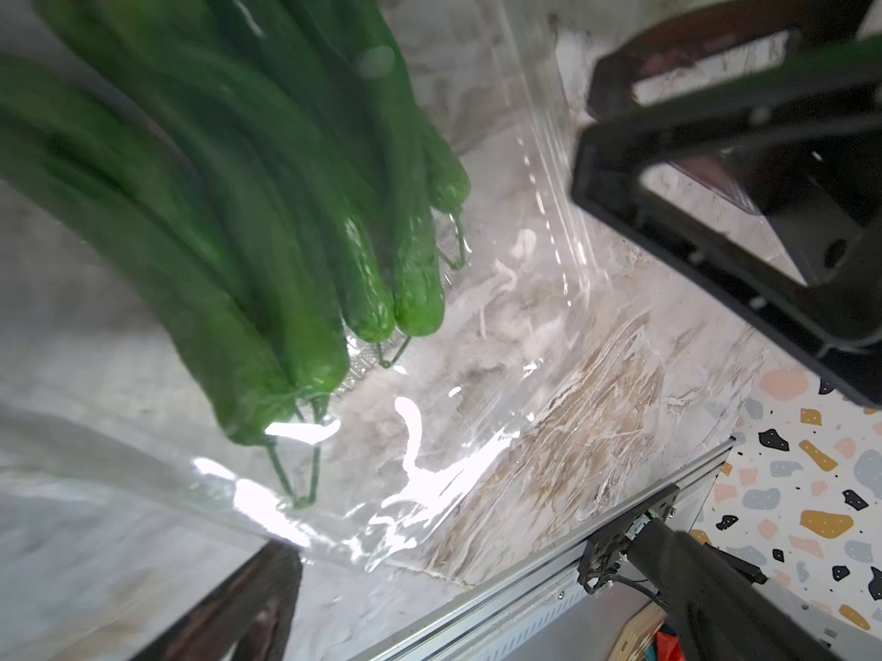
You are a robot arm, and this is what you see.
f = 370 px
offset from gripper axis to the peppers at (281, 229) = 5.5 cm to the left, then 6.8 cm up
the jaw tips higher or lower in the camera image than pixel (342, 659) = higher
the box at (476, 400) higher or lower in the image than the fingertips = higher
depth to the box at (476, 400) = 21.7 cm
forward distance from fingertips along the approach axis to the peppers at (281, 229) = 4.1 cm
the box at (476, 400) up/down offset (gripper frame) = 3.9 cm down
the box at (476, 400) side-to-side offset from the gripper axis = 0.4 cm to the left
